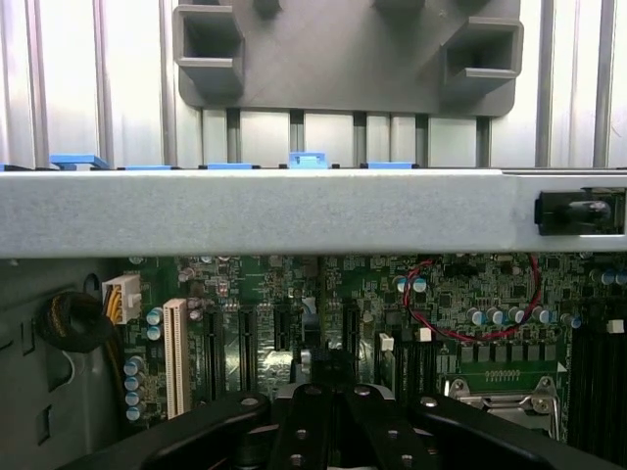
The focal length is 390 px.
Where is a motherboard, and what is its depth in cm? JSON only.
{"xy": [251, 310], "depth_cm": 22.9}
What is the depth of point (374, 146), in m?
0.246
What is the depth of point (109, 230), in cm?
7.5
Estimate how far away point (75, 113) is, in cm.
23.6
